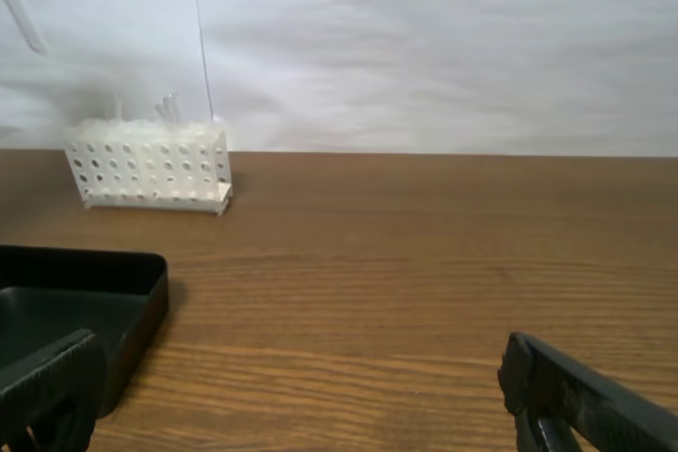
Is rightward gripper motion going to take it toward the tray @ (18, 295)?
Answer:
no
Is it at most 0.78 m in a straight line from the gripper's fingertips to the white perforated rack @ (157, 168)?
Answer:
yes
Going by the picture alone, is the tray @ (18, 295) up or down from the white perforated rack @ (157, 168)? One word.
Answer:
down
